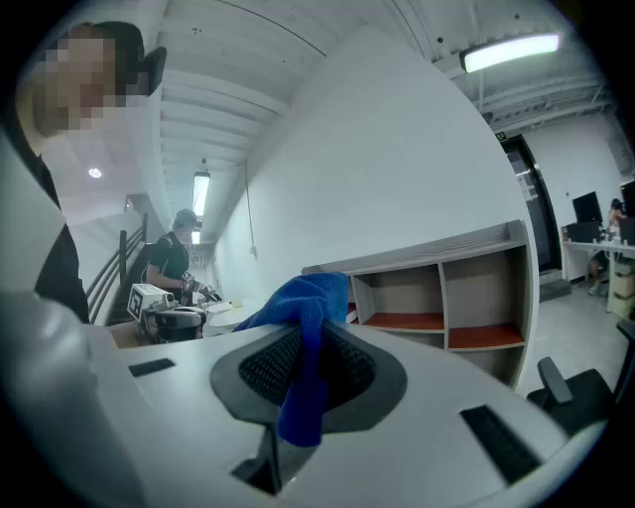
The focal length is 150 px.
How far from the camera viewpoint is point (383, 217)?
1.912 feet

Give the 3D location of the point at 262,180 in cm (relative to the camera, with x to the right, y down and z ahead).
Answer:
(-52.3, -67.8, 136.8)

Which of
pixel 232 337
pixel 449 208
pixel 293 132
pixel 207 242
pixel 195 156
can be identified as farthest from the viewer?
pixel 207 242

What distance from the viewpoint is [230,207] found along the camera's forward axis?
7.457ft

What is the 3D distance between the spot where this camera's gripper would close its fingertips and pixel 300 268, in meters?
0.916

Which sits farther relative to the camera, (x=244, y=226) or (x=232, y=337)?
(x=244, y=226)

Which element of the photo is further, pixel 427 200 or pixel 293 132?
pixel 293 132

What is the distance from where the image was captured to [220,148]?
1.420m

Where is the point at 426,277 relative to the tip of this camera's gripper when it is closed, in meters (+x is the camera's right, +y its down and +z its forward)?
(0.409, 0.053, 0.354)

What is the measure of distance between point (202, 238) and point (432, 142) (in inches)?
184.93

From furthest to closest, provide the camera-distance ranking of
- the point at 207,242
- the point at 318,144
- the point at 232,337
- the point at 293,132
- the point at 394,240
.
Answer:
1. the point at 207,242
2. the point at 293,132
3. the point at 318,144
4. the point at 394,240
5. the point at 232,337

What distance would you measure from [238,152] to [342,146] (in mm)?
1577

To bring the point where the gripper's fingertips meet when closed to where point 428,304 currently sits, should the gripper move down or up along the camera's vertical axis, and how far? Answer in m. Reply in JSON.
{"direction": "down", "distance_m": 0.155}

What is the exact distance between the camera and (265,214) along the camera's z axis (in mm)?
1348

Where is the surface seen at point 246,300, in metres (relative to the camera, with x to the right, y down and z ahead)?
(-0.848, 0.649, 1.699)

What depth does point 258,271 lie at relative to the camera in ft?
5.058

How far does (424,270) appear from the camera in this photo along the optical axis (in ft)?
1.528

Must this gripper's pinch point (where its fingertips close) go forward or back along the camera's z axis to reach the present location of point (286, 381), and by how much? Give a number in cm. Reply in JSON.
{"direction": "back", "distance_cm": 3.0}

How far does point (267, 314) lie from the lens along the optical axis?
0.336 feet

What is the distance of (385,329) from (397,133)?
0.772 meters

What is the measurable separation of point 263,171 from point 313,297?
5.162ft

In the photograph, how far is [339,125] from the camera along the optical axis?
686 millimetres

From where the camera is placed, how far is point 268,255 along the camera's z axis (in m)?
1.348

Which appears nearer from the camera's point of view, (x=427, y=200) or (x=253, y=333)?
(x=253, y=333)

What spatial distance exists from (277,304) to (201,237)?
4545mm

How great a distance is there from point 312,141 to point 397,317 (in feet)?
3.542

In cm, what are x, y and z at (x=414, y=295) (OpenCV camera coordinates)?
(37.9, 18.1, 49.3)
